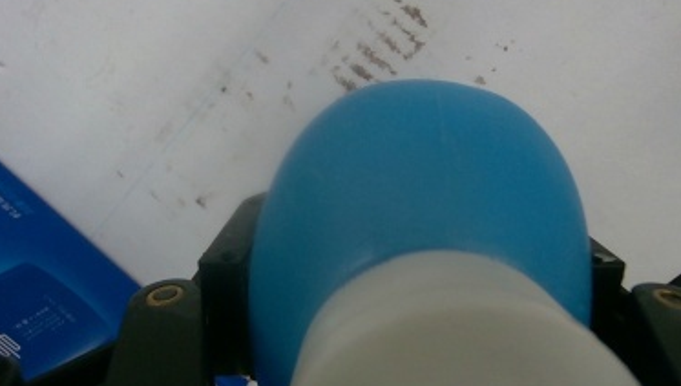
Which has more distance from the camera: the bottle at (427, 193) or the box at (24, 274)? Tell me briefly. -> the box
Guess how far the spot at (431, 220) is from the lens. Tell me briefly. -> 0.077 m, roughly.
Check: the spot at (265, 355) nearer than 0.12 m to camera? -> yes
